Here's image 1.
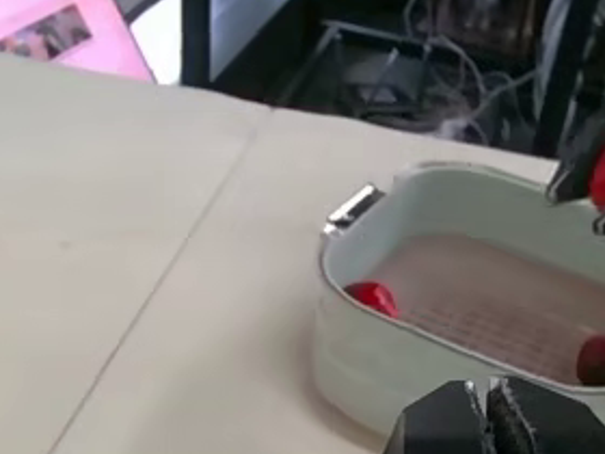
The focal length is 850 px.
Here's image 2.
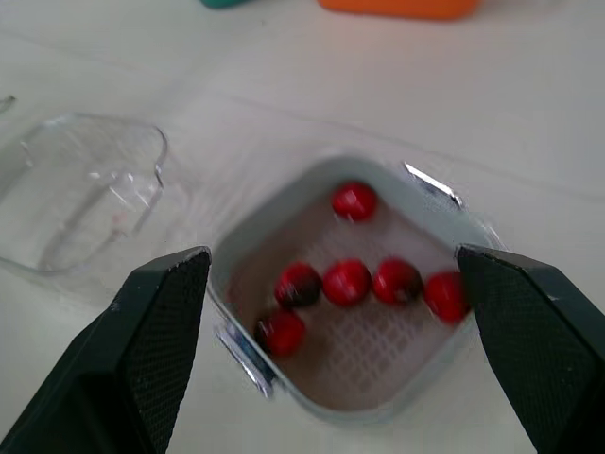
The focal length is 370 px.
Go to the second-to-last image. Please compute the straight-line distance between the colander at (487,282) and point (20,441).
about 9.1 inches

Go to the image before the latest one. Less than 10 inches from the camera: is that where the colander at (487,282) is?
no

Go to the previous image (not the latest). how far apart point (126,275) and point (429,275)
about 6.2 inches

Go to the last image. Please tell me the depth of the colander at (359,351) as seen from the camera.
about 9.4 inches

